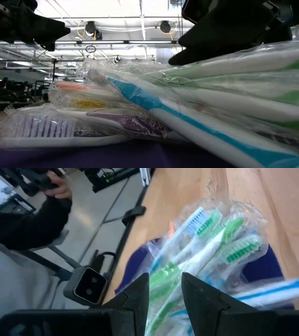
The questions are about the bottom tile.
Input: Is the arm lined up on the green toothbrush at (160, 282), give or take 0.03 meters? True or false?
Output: true
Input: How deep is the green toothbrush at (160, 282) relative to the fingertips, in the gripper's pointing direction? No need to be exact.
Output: Around 2 centimeters forward.
